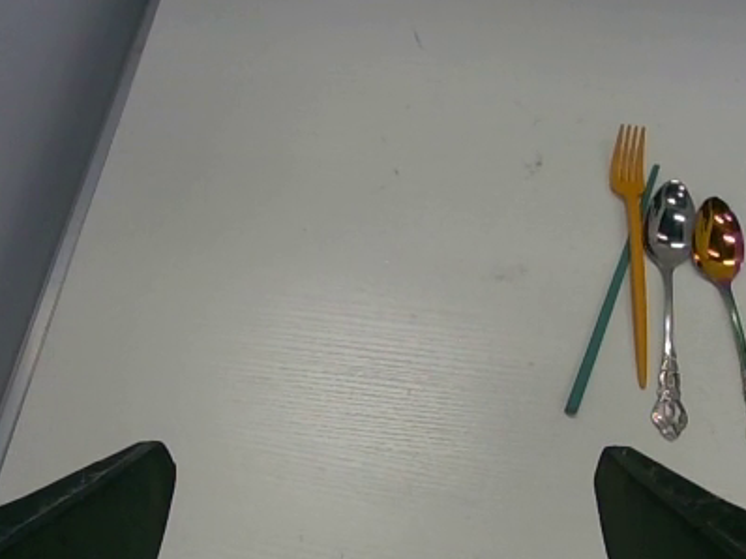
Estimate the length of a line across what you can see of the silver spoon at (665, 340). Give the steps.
Physical span ≈ 16.0 cm
Opposite edges: (661, 433), (672, 180)
Span in the image = √((672 − 661)² + (433 − 180)²) = 253 px
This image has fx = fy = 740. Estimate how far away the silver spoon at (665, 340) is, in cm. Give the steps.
Depth = focal length × physical span / span in the image = 740 × 16.0 / 253 = 46.8 cm
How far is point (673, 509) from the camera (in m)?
0.107
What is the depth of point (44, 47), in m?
0.457
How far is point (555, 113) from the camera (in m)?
0.499
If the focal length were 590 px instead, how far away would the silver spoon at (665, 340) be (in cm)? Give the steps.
Depth = focal length × physical span / span in the image = 590 × 16.0 / 253 = 37.3 cm
